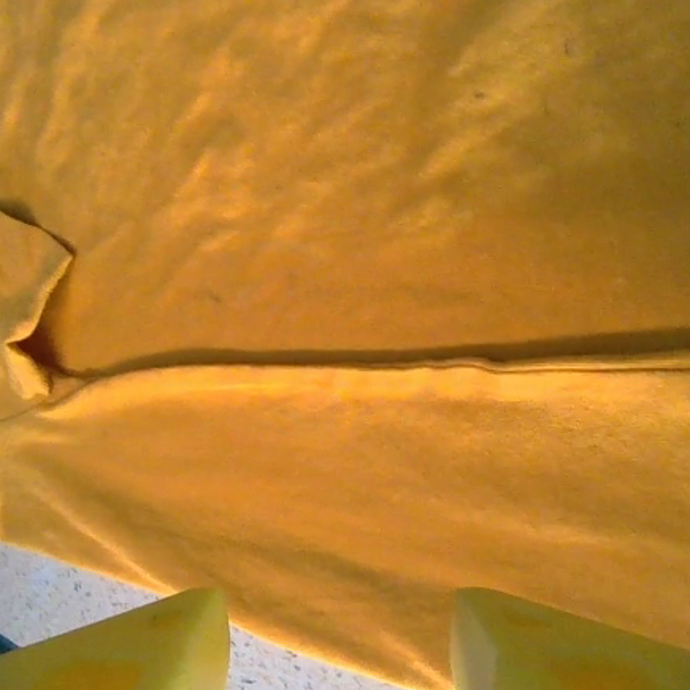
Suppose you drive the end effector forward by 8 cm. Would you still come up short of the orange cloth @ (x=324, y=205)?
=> Yes
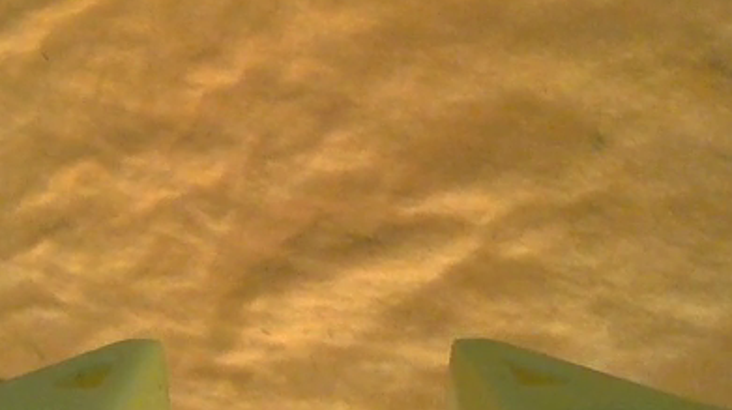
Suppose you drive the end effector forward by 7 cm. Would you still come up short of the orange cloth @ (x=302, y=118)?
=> Yes
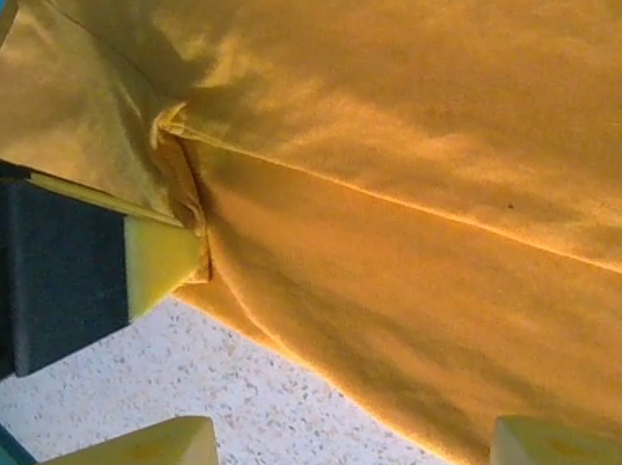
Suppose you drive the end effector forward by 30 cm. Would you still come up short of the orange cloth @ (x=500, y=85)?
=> No
